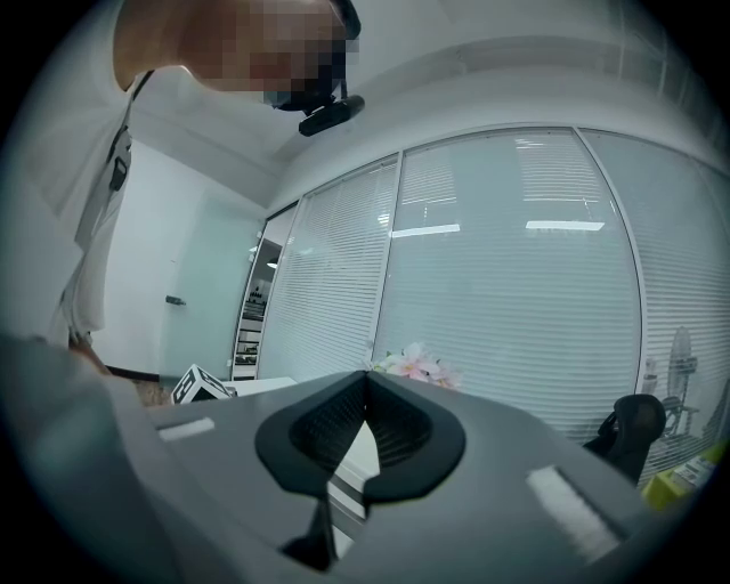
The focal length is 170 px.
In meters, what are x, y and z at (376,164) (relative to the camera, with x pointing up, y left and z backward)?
(0.929, -0.084, -1.129)

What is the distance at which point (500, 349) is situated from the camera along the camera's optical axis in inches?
18.59

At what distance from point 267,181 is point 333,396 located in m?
3.138

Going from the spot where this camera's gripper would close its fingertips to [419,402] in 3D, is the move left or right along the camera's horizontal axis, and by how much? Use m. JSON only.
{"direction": "right", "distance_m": 0.031}

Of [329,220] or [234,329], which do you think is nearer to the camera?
[329,220]

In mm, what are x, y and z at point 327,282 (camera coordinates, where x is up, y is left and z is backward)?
(39, 239, -1069)

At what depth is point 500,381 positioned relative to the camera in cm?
44.2

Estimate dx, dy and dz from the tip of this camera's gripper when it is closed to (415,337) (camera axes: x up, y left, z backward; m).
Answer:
(-0.140, -0.205, -0.549)

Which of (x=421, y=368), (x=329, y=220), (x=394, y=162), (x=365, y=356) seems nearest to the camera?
(x=421, y=368)

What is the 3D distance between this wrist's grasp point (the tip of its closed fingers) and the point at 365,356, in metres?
0.703

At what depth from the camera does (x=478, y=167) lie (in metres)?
0.669

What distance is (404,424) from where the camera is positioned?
0.069 m

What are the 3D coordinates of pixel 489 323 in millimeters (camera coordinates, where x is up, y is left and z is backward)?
(-121, -429, -515)

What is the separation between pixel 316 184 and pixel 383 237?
3.786ft

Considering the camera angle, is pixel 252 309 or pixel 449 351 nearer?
pixel 449 351

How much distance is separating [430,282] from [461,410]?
0.666 metres

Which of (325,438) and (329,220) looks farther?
(329,220)

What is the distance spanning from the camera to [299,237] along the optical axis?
1.465m

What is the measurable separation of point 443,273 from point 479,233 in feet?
0.747

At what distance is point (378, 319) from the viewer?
0.772 metres

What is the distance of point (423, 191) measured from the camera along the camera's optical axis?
32.37 inches

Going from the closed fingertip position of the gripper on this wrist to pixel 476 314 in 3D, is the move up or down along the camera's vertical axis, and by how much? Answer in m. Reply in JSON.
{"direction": "down", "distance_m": 0.039}

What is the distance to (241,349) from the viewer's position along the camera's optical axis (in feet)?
6.994

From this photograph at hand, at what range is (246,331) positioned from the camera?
221.1 cm

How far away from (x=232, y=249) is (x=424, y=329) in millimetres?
2421

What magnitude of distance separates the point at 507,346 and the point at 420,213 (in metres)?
0.686

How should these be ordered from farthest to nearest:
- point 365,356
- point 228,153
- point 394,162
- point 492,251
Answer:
1. point 228,153
2. point 394,162
3. point 365,356
4. point 492,251
